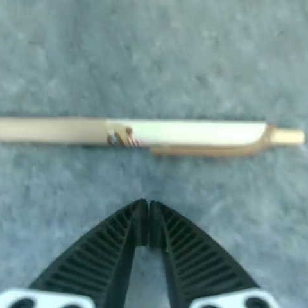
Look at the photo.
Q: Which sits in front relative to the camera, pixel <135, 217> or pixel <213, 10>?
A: It looks like pixel <135, 217> is nearer.
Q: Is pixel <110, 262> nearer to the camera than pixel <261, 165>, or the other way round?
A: That would be pixel <110, 262>.
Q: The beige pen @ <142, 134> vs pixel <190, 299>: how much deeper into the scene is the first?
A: 0.051 m, approximately.
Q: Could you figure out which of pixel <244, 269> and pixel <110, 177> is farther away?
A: Pixel <110, 177> lies farther out.
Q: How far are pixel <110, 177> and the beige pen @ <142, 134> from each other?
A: Looks like 0.026 m.
